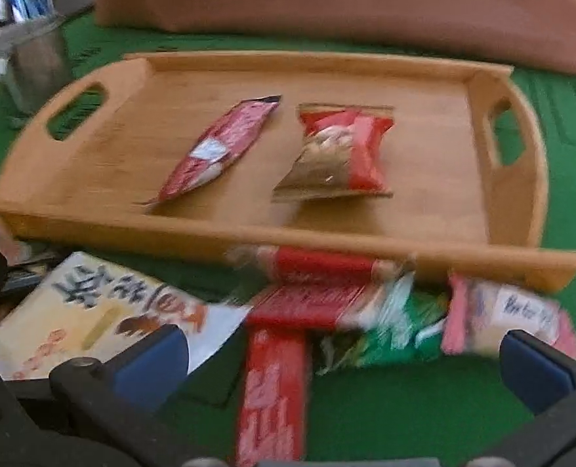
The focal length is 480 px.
the steel mug located at (30, 63)-the point at (533, 322) closer to camera ... the point at (533, 322)
dist the green packet located at (389, 335) to the long red stick packet located at (218, 149) ... 6.8 in
the pale yellow packet located at (92, 312) range from camera ... 8.3 in
the long red stick packet located at (218, 149) compared to the red biscuit packet located at (339, 156), nearer ... the red biscuit packet
lens-to-green packet located at (389, 335) distance ... 7.7 in
